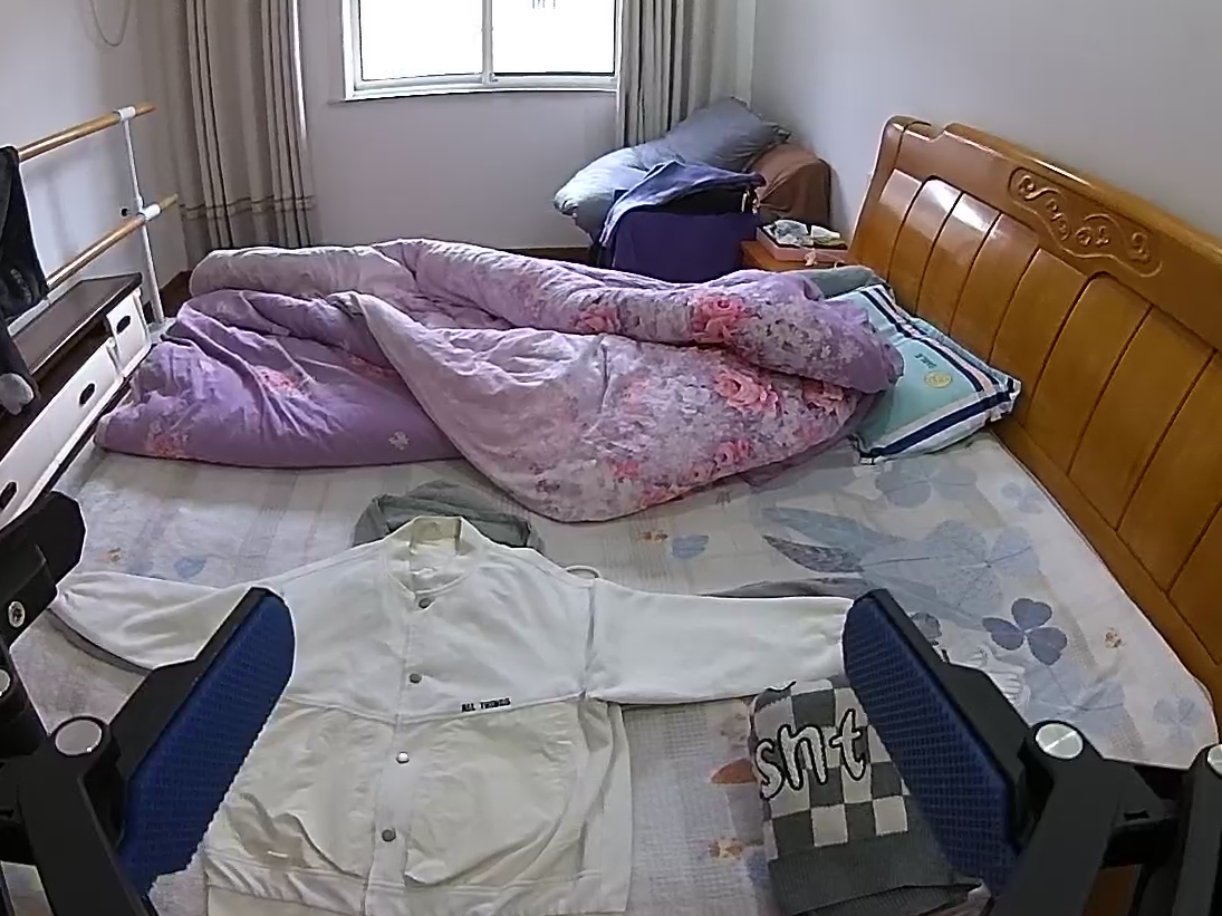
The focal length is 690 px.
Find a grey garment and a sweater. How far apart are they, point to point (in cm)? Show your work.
Grey garment: pixel (449, 501), depth ≈ 89.1 cm
Sweater: pixel (430, 802), depth ≈ 52.2 cm
Offset across the image ≈ 22.5 cm
Depth offset = 89.1 − 52.2 = 36.9 cm
Distance = √(offset across the image² + depth offset²) = √(22.5² + 36.9²) = 43.2 cm
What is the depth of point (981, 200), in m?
1.068
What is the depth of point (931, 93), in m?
1.282
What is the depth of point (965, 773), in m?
0.082
